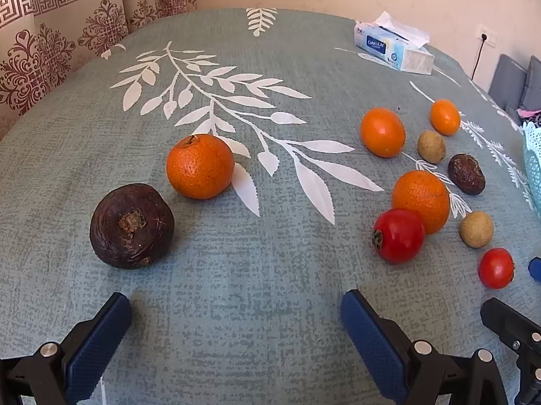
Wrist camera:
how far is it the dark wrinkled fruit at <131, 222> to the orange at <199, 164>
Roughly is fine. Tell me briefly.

Estimated: 5 centimetres.

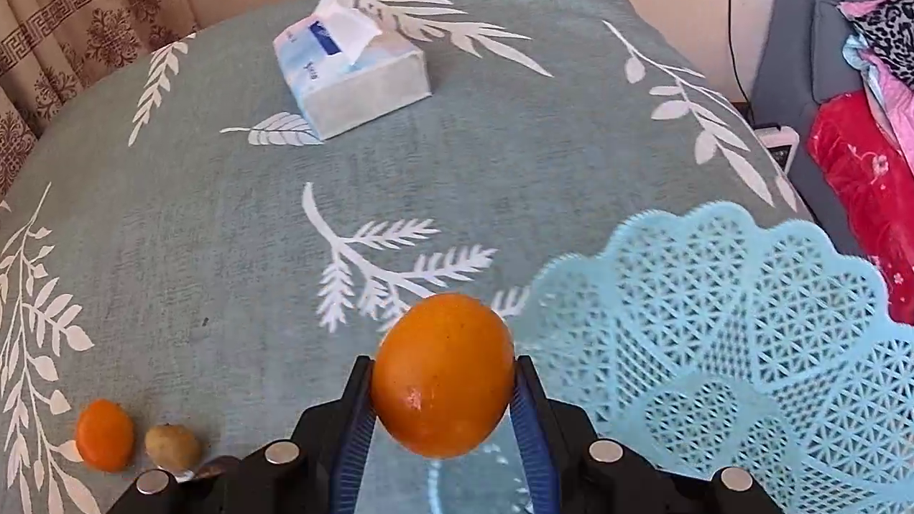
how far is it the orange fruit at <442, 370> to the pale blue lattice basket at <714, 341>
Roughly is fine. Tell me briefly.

Estimated: 14 centimetres.

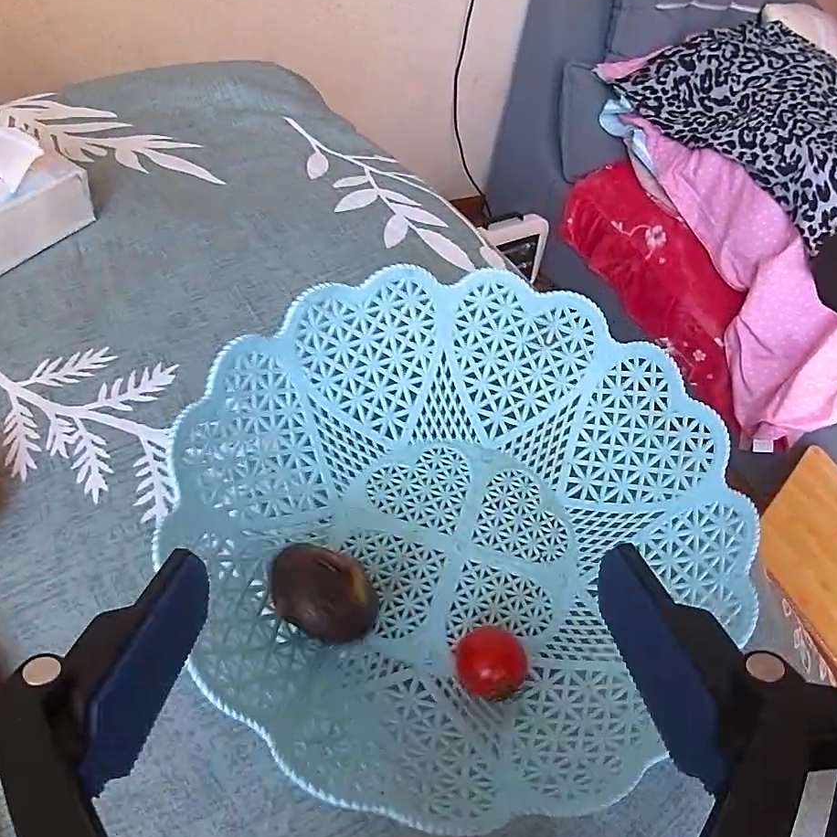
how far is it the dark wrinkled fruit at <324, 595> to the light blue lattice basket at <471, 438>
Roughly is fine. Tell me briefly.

Estimated: 11 centimetres.

